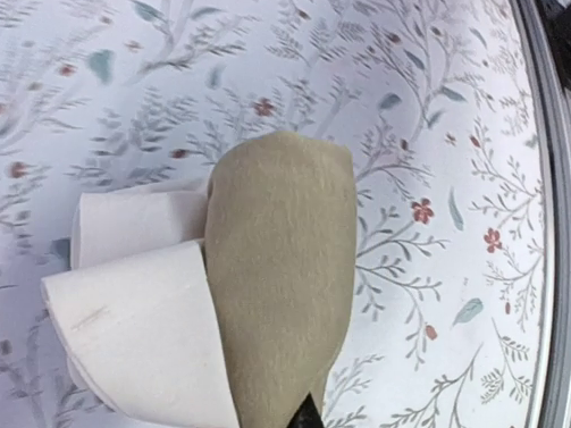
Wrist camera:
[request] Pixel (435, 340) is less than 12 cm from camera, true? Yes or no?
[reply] no
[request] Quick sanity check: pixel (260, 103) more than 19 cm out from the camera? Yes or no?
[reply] yes
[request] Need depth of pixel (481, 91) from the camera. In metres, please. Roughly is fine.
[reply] Approximately 0.30 m.
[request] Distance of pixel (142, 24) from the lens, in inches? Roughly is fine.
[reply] Roughly 10 in.
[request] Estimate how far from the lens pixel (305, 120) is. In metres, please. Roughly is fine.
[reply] The depth is 0.25 m.
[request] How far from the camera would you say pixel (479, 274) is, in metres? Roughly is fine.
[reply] Pixel (479, 274) sits about 0.24 m away.
